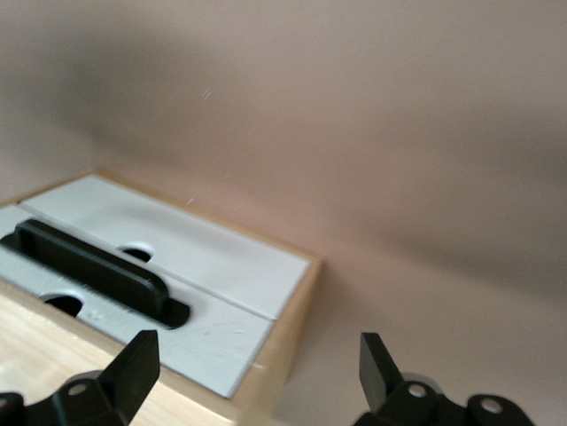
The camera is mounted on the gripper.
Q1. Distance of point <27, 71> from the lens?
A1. 42.0 cm

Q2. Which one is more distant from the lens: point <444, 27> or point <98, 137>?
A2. point <98, 137>

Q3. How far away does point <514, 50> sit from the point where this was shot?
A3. 23.6 cm

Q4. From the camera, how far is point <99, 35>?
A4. 35.7 cm

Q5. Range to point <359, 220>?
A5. 33.9 cm

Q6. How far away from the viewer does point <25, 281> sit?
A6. 29.4 cm

